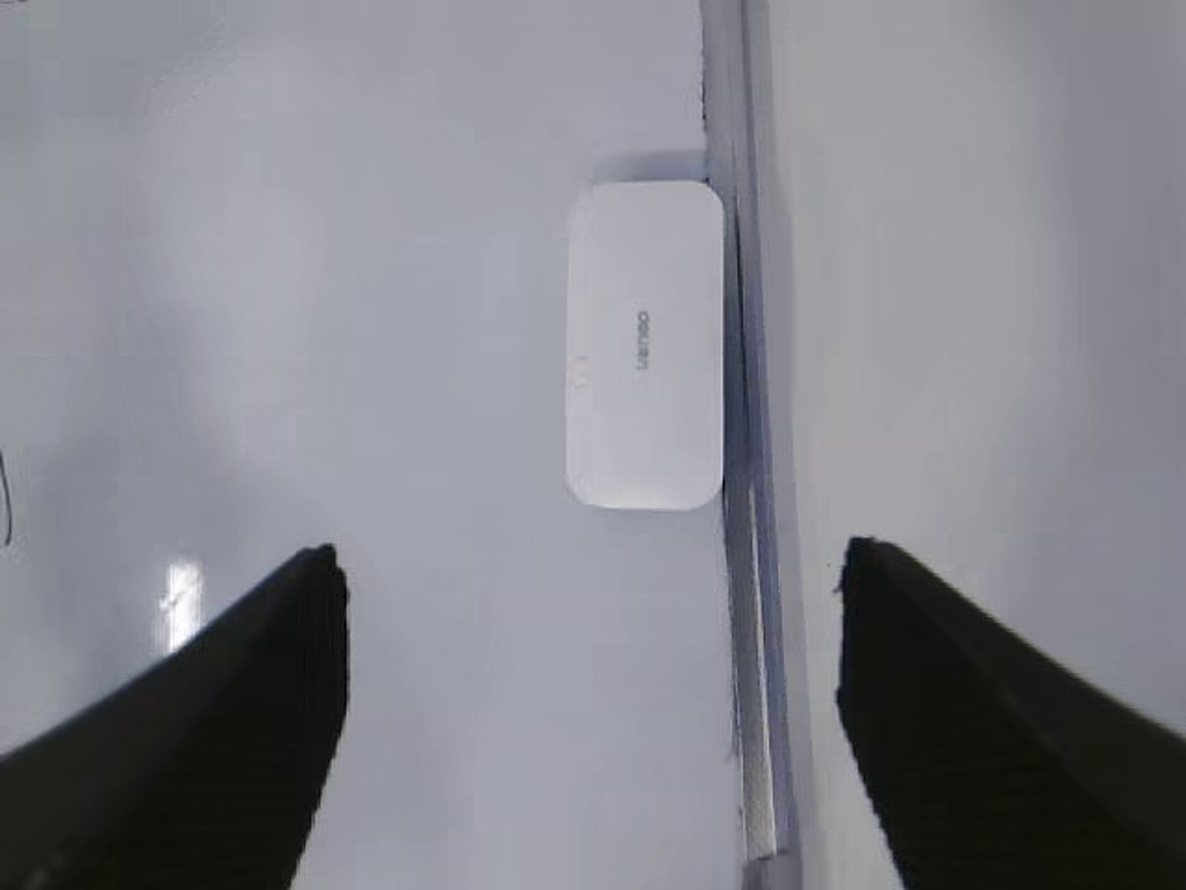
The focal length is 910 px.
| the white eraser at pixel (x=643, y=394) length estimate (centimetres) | 12.8 |
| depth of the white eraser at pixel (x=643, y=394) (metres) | 0.351 |
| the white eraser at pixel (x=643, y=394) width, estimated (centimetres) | 6.0 |
